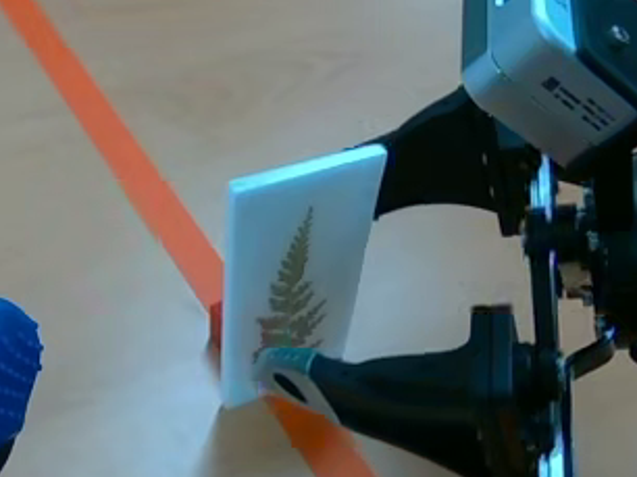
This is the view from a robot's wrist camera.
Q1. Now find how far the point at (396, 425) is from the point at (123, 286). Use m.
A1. About 0.170 meters, straight-line.

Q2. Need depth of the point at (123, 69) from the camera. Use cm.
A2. I'd say 43.4 centimeters.

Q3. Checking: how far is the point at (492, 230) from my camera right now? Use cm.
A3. 39.4 centimeters.

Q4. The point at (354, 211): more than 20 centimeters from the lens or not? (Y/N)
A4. Y

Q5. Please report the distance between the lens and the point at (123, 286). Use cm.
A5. It's roughly 34.5 centimeters from the lens.

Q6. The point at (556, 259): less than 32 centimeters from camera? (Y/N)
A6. Y

